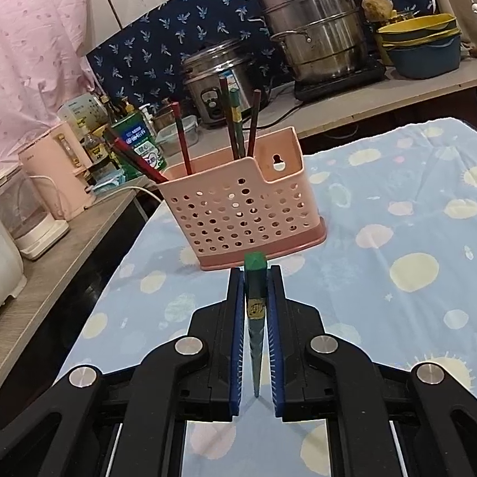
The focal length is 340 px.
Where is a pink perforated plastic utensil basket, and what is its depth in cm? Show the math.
Position in the image: (232, 208)
Edges: (180, 226), (309, 183)
Span in the image = sqrt((309 - 180)^2 + (226 - 183)^2) = 136 px
Real span: about 18.0 cm
Depth = focal length * real span / span in the image = 340 * 18.0 / 136 = 45.0 cm
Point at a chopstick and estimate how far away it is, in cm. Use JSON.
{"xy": [177, 120], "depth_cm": 40.5}
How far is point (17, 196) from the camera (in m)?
0.831
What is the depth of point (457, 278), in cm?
29.3
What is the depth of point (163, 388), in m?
0.061
